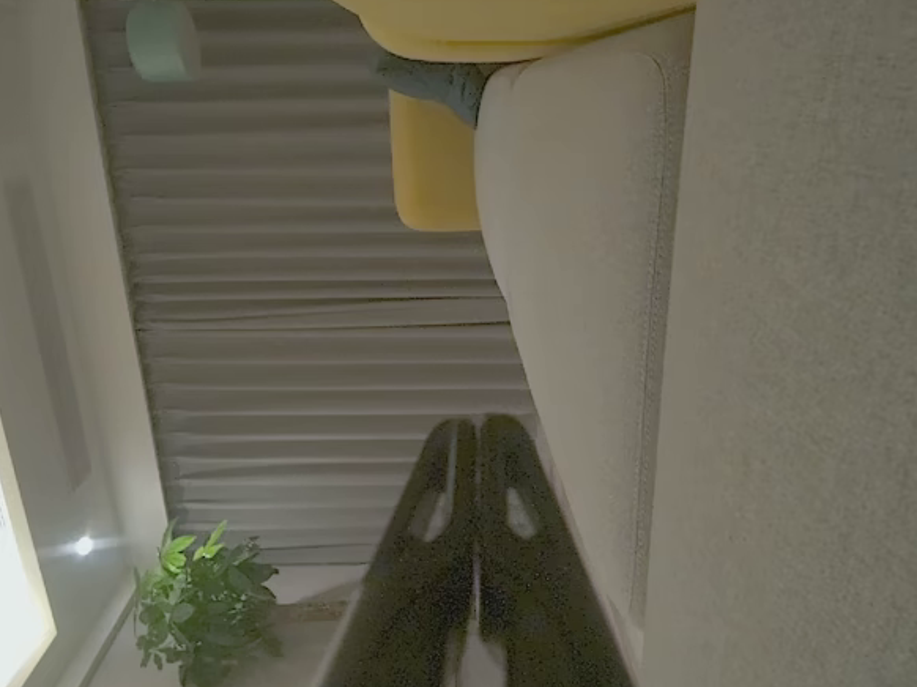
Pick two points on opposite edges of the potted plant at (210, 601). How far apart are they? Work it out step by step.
Real size ≈ 73.5 cm
Opposite edges: (141, 659), (261, 560)
Size in pixels = √((261 − 141)² + (659 − 560)²) = 156 px
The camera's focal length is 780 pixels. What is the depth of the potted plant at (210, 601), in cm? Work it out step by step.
Depth = focal length × real size ÷ size in pixels = 780 × 73.5 ÷ 156 = 367.5 cm
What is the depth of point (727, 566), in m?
0.315
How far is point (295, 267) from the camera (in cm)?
392.2
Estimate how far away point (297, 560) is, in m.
4.456
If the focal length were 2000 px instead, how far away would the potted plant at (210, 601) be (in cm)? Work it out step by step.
Depth = focal length × real size ÷ size in pixels = 2000 × 73.5 ÷ 156 = 942.3 cm
